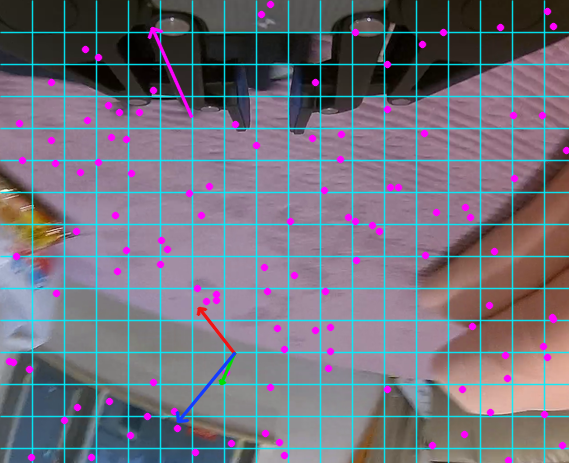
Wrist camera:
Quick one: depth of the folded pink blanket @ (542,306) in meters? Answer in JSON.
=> {"estimate_m": 0.237}
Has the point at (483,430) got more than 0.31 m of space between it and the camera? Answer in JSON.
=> {"estimate": true}
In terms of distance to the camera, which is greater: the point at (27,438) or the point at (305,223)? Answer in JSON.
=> {"estimate": "point at (27,438)"}
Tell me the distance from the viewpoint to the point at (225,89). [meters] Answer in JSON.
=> {"estimate_m": 0.094}
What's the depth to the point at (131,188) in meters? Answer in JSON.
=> {"estimate_m": 0.410}
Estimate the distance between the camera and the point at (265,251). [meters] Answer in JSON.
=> {"estimate_m": 0.473}
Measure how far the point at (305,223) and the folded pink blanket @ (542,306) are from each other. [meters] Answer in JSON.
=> {"estimate_m": 0.277}
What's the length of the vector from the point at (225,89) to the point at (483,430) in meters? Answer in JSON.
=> {"estimate_m": 1.146}
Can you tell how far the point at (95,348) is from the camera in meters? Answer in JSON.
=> {"estimate_m": 1.486}
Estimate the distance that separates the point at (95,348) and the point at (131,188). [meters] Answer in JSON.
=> {"estimate_m": 1.494}
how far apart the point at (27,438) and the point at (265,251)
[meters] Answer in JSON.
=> {"estimate_m": 1.976}
